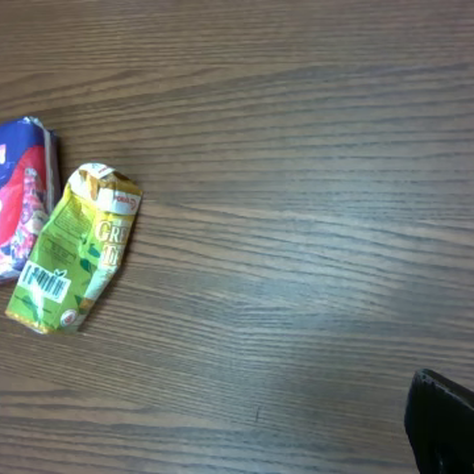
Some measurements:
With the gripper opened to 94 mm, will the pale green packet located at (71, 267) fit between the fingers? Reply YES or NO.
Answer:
YES.
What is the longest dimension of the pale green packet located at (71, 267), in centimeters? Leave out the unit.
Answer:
13.2
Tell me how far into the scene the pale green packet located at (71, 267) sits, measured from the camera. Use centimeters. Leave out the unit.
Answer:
32.8
